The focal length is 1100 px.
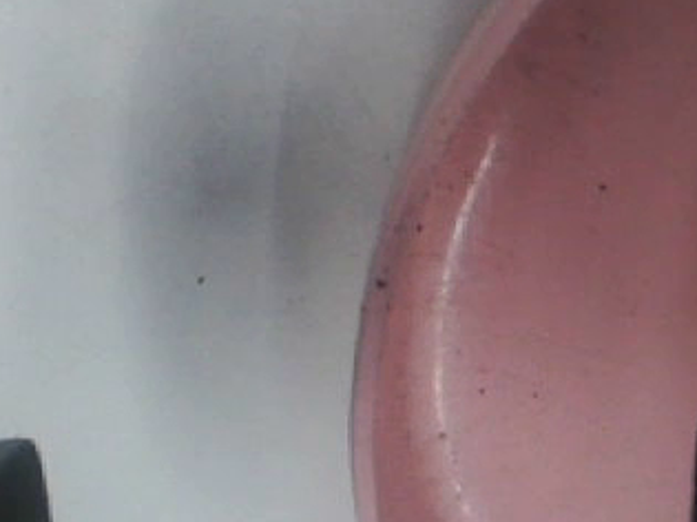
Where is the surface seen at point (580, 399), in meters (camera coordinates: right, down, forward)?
(0.036, 0.021, 0.173)

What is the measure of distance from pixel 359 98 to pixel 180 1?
0.03 meters

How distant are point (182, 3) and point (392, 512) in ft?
0.26

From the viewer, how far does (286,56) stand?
0.15 m

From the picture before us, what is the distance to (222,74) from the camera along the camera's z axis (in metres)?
0.15

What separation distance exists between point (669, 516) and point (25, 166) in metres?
0.12

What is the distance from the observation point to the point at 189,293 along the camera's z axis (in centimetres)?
16.8

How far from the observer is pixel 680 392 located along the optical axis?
0.574ft

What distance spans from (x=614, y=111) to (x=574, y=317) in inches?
1.27

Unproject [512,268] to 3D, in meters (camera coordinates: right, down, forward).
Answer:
(0.024, 0.001, 0.163)

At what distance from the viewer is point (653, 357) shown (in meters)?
0.17

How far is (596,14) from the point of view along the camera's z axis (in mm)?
147

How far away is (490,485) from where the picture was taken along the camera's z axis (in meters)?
0.18

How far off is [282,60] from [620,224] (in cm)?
5.5

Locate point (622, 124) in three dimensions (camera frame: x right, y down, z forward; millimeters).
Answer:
(39, -19, 157)

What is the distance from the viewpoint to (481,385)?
6.67 inches

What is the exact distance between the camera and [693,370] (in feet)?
0.57
